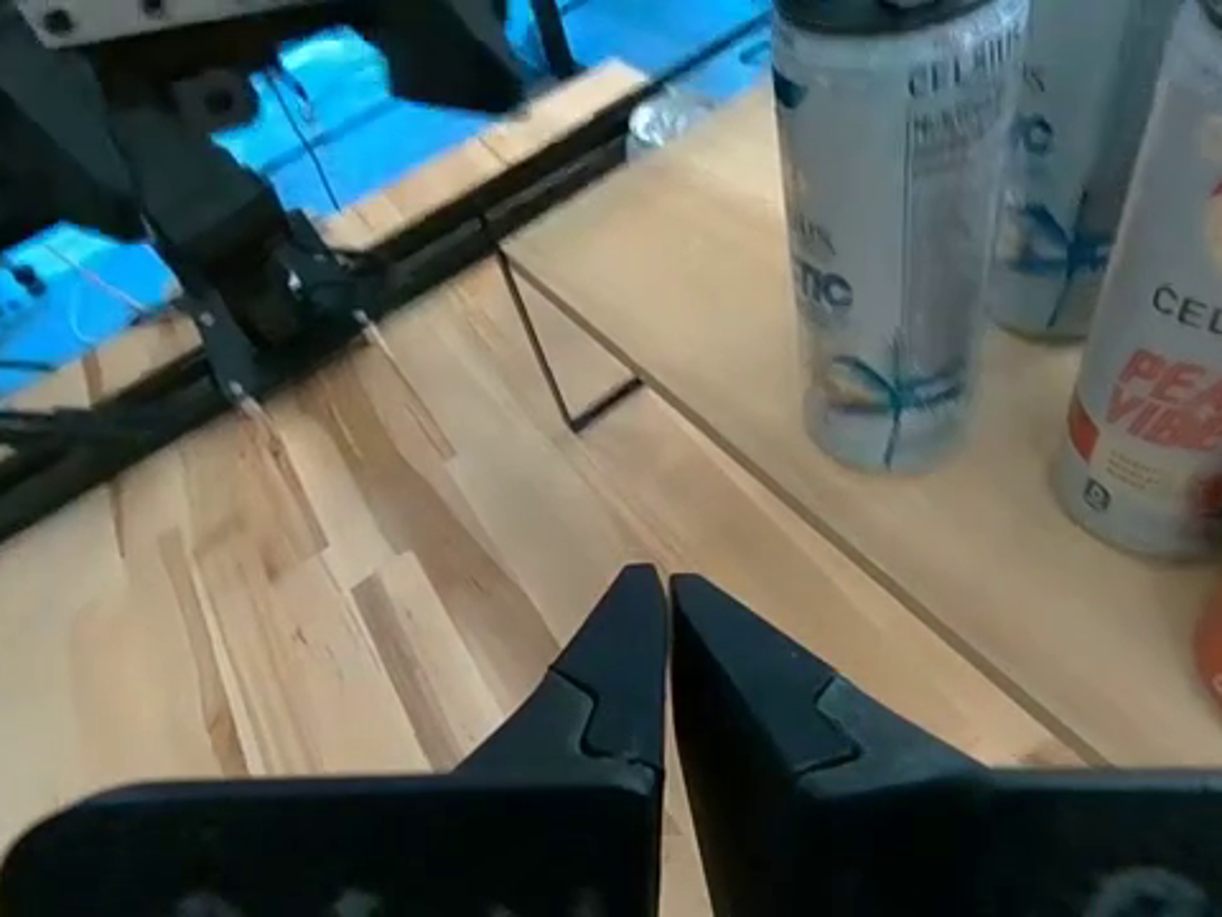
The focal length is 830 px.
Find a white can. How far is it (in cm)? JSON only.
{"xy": [897, 67], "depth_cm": 19.0}
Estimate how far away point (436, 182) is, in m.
0.772
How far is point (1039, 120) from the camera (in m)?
0.244
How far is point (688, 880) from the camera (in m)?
0.359
